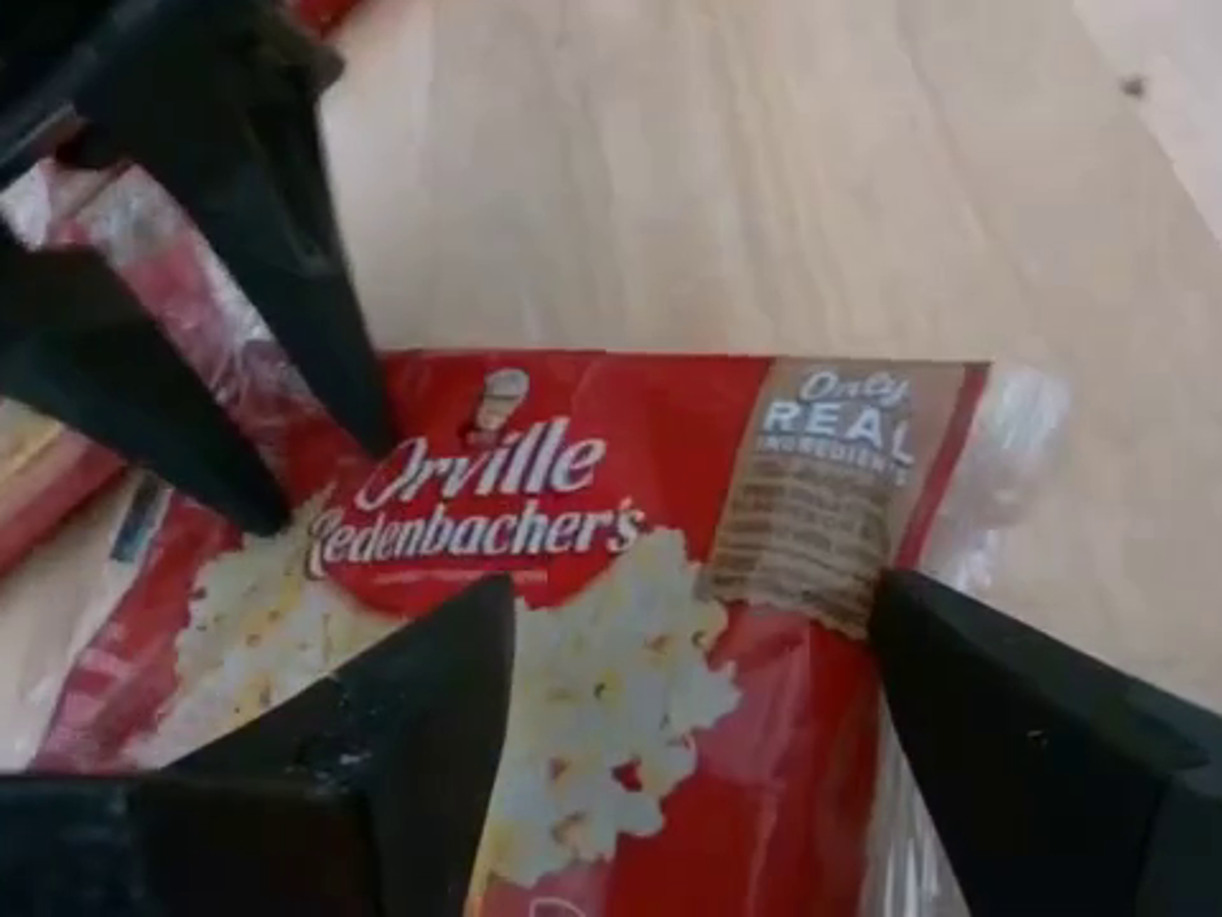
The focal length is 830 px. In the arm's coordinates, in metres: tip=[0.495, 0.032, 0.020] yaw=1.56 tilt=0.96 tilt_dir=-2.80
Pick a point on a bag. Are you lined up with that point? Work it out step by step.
Bag: pixel (607, 561)
Spot straight below the gripper: (705, 615)
Gap right in the picture ≈ -0.015 m
Gap up in the picture ≈ 0.011 m
Picture right, in the arm's axes = (cos(yaw), sin(yaw)) = (cos(1.56), sin(1.56)) = (0.011, 1.000)
Picture up, in the arm's axes = (-sin(yaw), cos(yaw)) = (-1.000, 0.011)
Move = gap right * picture right + gap up * picture up = -0.015 * (0.011, 1.000) + 0.011 * (-1.000, 0.011) = (-0.011, -0.015) m
Target = tip + move = (0.495, 0.032) + (-0.011, -0.015) = (0.484, 0.017) m
Length of the move = sqrt((-0.011)^2 + (-0.015)^2) = 0.019 m
Lined up (within 0.02 m)? 0.019 < 0.02, so yes
